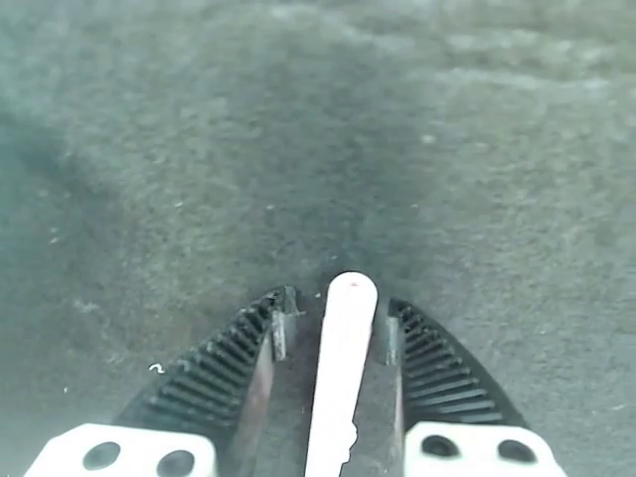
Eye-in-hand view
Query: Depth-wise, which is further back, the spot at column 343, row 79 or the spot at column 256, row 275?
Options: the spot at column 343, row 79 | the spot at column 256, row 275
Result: the spot at column 256, row 275
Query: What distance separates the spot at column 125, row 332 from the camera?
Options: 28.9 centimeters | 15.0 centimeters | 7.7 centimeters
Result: 15.0 centimeters
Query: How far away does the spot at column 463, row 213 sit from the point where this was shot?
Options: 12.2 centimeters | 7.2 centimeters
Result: 12.2 centimeters
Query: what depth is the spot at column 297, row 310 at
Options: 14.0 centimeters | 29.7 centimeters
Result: 14.0 centimeters
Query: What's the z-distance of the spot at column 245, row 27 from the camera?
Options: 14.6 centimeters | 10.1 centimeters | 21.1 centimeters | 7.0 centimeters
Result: 10.1 centimeters
